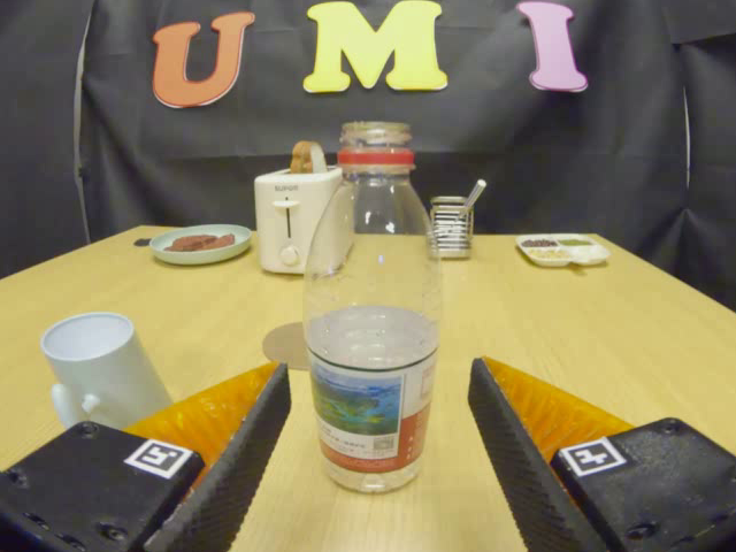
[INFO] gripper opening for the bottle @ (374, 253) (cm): 6
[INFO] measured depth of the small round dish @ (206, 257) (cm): 59
